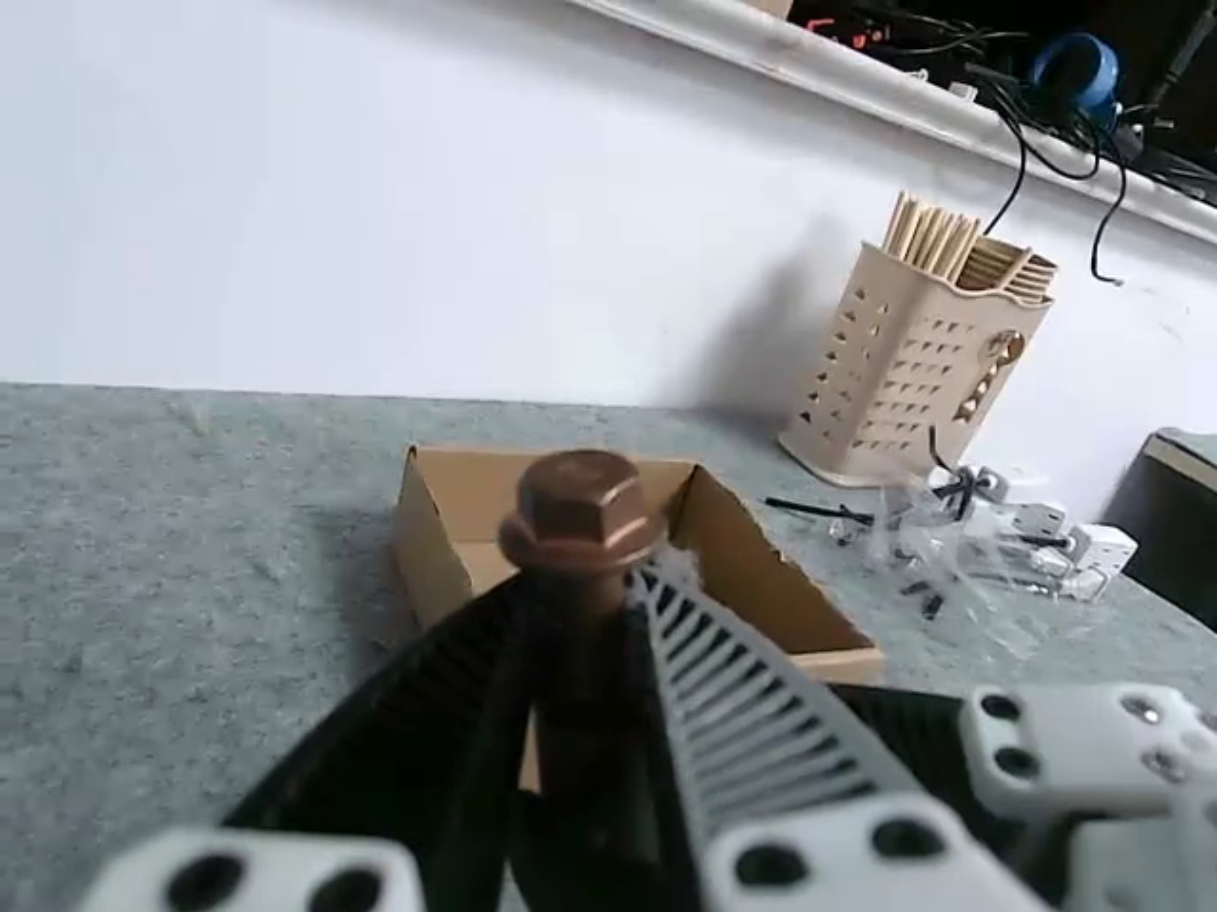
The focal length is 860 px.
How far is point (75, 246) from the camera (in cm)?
48.9
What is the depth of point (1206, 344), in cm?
100.1
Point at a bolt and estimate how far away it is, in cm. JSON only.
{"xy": [580, 510], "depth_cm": 11.0}
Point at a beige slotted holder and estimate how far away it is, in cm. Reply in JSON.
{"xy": [913, 350], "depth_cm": 67.1}
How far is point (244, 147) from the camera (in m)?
0.500
